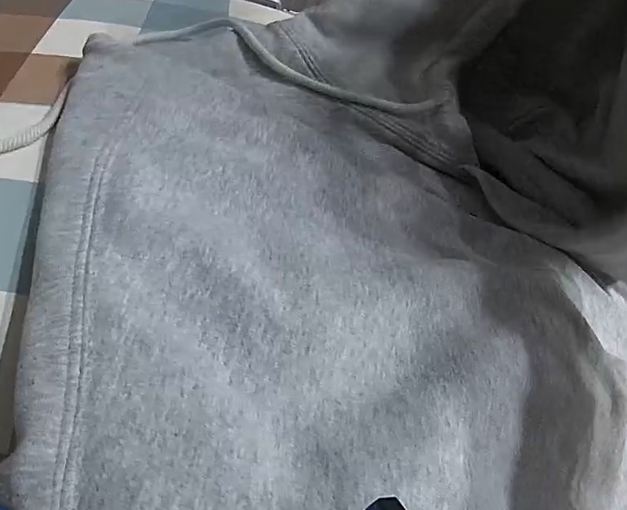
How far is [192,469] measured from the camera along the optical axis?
11.6 centimetres

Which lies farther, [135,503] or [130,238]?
[130,238]

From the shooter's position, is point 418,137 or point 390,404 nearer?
point 390,404

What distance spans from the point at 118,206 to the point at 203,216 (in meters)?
0.032

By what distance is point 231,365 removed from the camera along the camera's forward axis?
0.146 m

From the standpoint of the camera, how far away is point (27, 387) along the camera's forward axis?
11.2cm

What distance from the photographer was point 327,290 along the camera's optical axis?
182 mm

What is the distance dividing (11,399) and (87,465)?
0.052m

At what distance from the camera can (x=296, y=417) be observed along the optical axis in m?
0.145

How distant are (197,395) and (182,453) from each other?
0.019 metres

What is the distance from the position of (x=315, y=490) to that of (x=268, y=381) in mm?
37

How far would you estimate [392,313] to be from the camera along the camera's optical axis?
186 mm

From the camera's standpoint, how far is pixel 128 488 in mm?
105

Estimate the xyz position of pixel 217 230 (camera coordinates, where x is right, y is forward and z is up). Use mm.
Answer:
(-35, 184, 9)

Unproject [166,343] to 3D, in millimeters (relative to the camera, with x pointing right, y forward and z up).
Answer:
(-43, 140, -26)

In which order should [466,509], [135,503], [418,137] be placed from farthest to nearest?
[418,137] > [466,509] > [135,503]

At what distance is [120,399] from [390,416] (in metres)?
0.086

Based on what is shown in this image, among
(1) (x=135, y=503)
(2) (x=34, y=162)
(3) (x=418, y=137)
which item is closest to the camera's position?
(1) (x=135, y=503)

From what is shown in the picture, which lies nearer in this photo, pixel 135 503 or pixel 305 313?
pixel 135 503

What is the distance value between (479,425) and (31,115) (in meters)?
0.253

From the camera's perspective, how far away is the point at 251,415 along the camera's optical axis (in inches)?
5.41

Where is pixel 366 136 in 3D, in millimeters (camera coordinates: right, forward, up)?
(33, 292, 71)

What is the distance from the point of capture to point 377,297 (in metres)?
0.188
